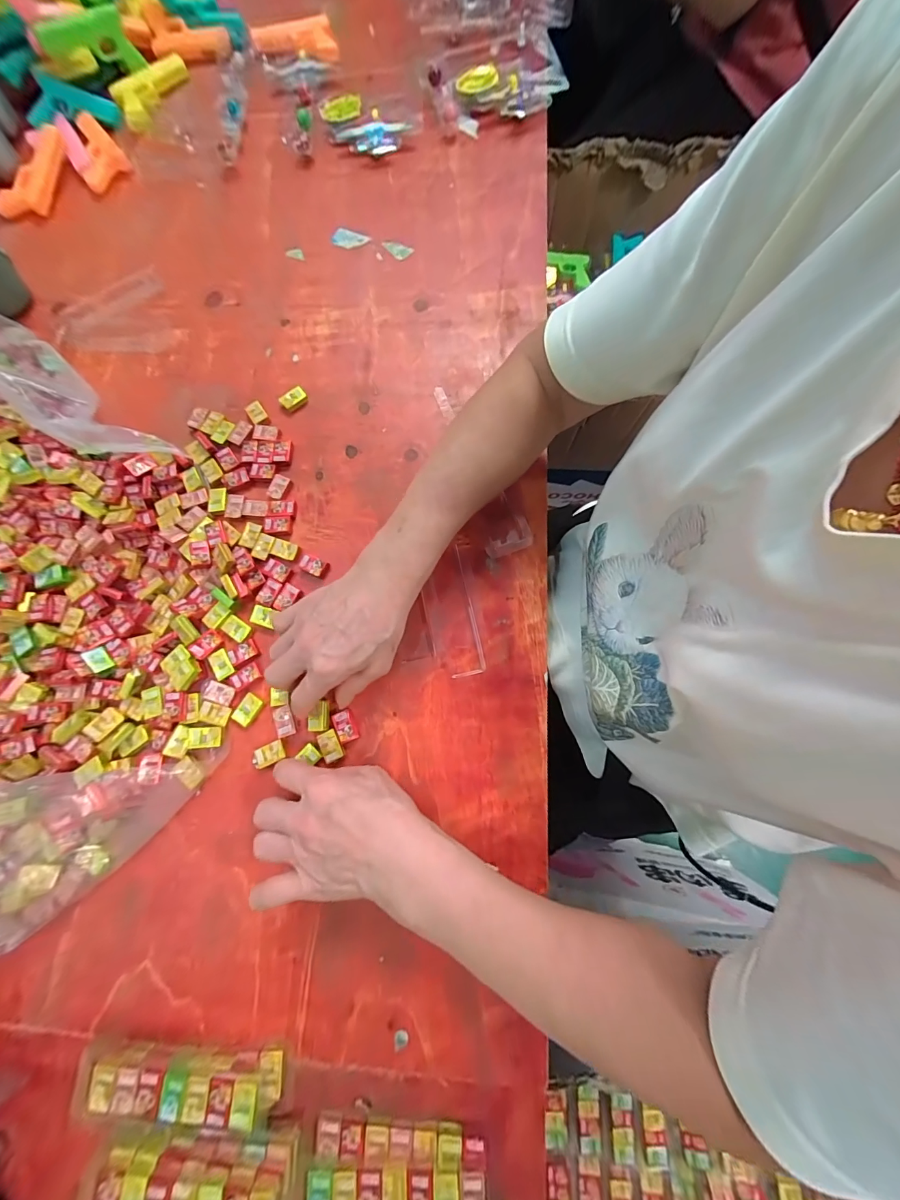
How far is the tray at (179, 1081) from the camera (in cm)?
28.5
